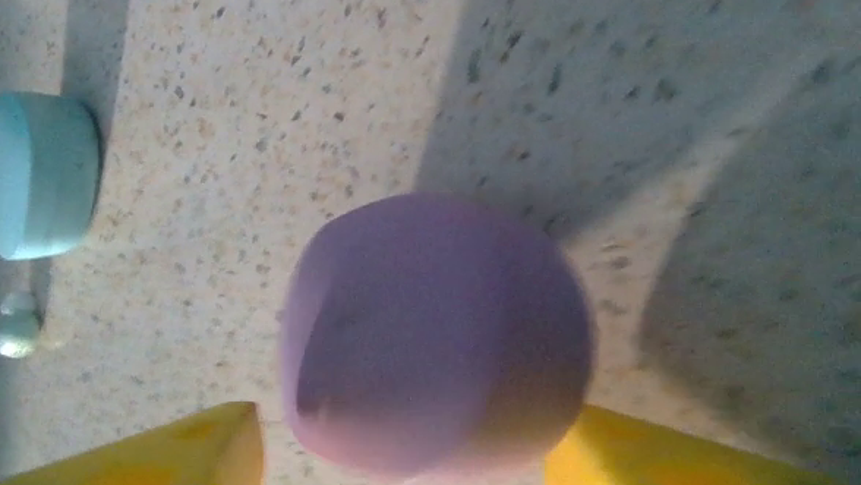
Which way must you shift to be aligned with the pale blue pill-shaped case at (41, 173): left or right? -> left
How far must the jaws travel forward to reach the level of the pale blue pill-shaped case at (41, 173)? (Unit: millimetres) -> 100
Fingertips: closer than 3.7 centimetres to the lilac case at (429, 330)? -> Yes
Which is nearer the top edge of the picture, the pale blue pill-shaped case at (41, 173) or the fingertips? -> The pale blue pill-shaped case at (41, 173)
